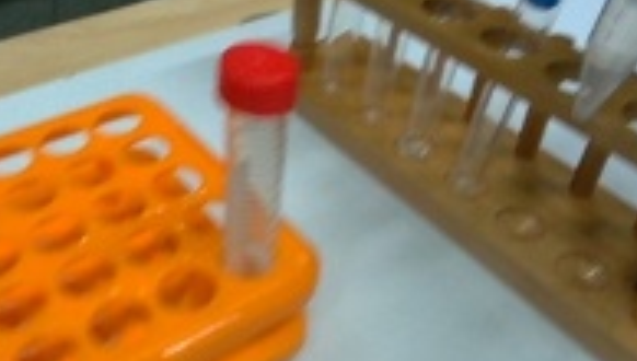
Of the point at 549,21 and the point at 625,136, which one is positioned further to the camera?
the point at 549,21

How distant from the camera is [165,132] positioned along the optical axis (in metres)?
0.270

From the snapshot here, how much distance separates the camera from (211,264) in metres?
0.221

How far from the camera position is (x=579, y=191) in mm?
313

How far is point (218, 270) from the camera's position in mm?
220

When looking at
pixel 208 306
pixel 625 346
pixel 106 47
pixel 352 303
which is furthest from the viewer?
pixel 106 47

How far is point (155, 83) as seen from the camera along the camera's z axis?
1.258 feet

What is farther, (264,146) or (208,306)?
(208,306)

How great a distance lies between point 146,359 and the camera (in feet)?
0.636

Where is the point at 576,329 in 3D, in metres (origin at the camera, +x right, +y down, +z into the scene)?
(0.092, 0.054, 0.270)

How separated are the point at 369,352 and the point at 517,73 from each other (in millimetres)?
111

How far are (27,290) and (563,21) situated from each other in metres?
0.380

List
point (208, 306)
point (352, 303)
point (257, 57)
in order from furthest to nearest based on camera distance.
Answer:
1. point (352, 303)
2. point (208, 306)
3. point (257, 57)

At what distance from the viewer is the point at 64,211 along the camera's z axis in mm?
233

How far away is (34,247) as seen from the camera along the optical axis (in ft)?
0.723

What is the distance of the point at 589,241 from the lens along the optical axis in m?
0.292

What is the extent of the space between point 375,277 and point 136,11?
0.972 feet

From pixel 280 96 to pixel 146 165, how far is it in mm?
106

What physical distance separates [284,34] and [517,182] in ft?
0.601

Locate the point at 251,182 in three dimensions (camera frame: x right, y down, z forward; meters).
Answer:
(-0.019, 0.000, 0.194)

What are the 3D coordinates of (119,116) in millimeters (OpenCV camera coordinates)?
(-81, -26, 283)

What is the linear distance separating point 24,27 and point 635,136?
168.2 cm

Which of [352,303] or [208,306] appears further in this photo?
[352,303]
